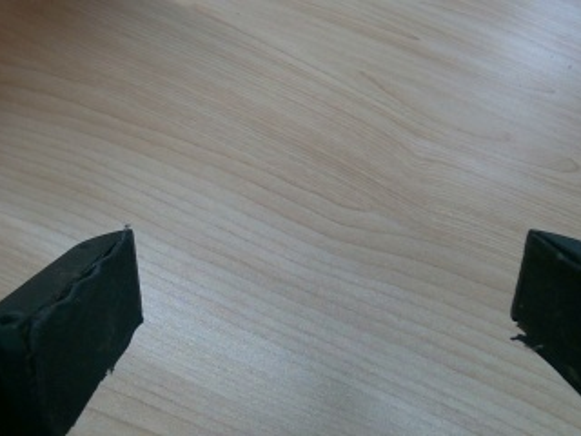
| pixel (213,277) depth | 16.1 centimeters. |
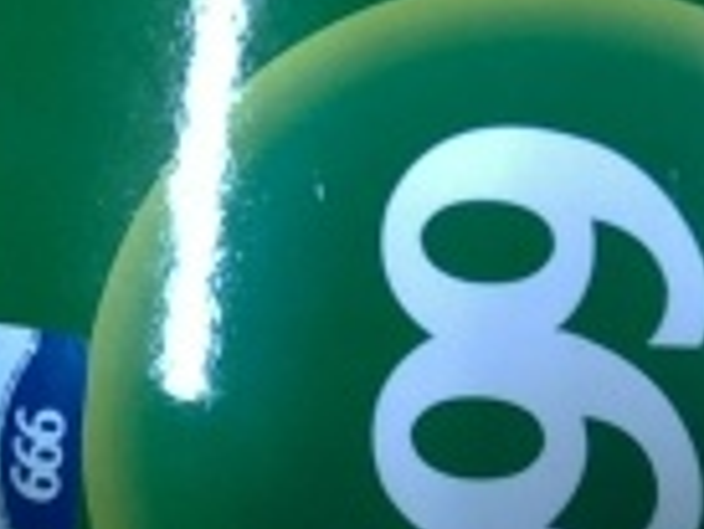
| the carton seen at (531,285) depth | 7.1 centimeters. |
